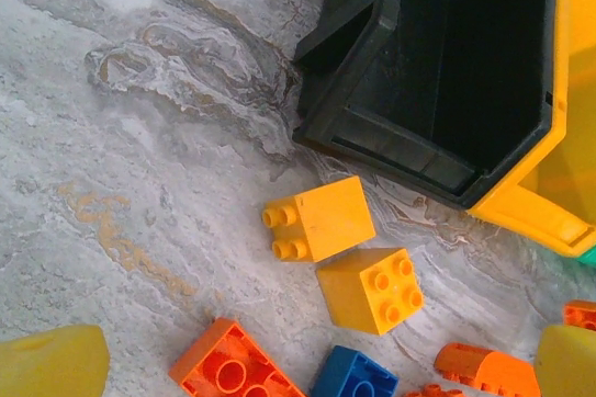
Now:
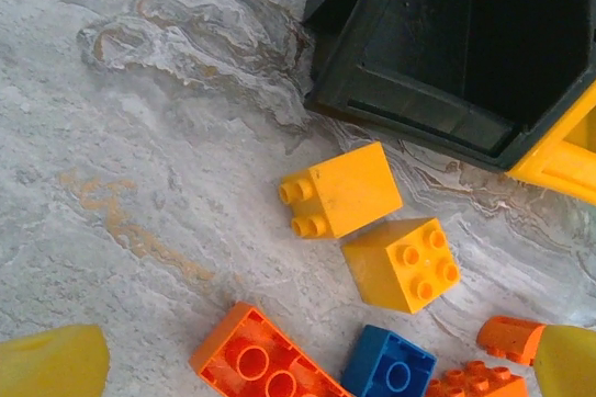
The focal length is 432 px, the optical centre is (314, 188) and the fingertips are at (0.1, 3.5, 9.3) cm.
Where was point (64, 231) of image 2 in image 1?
[57, 242]
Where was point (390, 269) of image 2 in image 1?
[362, 293]
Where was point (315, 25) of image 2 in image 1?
[304, 65]
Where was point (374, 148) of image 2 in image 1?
[353, 181]
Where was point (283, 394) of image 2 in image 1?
out of view
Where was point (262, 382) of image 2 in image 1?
[239, 395]
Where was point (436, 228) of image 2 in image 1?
[404, 257]
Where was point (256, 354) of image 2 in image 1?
[235, 368]
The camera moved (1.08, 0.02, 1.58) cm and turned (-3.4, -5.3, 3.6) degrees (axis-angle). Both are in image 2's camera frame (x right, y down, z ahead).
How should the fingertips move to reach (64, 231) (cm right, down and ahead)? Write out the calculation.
Match in image 1: (57, 242)
Lens distortion: small
Without the rotation = (57, 242) rotated by (3.4, 5.3, -3.6) degrees = (113, 228)
Shift in x = 113 - 64 = 49 px
Pixels from centre = 113 - 314 = -201 px
Depth = (focal length · move right - pixels from centre · move ahead) / shift = (432 · 1.08 - (-201) · 1.58) / 49 = (466.56 - (-317.58)) / 49 = 784.14 / 49 = 16.0 cm
Right of the camera = (x - centre x) · depth / focal length = (64 - 314) · 16.0 / 432 = -9.3 cm
Down from the camera = (y - centre y) · depth / focal length = (231 - 188) · 16.0 / 432 = 1.6 cm
Offset = (right, down, depth) - fingertips = (-9.3, 1.6, 16.0) - (0.1, 3.5, 9.3) = (-9.4, -1.9, 6.7) cm
Between the fingers? no
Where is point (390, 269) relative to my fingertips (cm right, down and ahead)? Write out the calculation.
Match in image 1: (362, 293)
Lens distortion: small
Without the rotation = (362, 293) rotated by (3.4, 5.3, -3.6) degrees = (408, 263)
Shift in x = 408 - 390 = 18 px
Pixels from centre = 408 - 314 = 94 px
Depth = (focal length · move right - pixels from centre · move ahead) / shift = (432 · 1.08 - 94 · 1.58) / 18 = (466.56 - 148.52) / 18 = 318.04 / 18 = 17.7 cm
Right of the camera = (x - centre x) · depth / focal length = (390 - 314) · 17.7 / 432 = 3.1 cm
Down from the camera = (y - centre y) · depth / focal length = (269 - 188) · 17.7 / 432 = 3.3 cm
Offset = (right, down, depth) - fingertips = (3.1, 3.3, 17.7) - (0.1, 3.5, 9.3) = (3.0, -0.2, 8.4) cm
Between the fingers? no
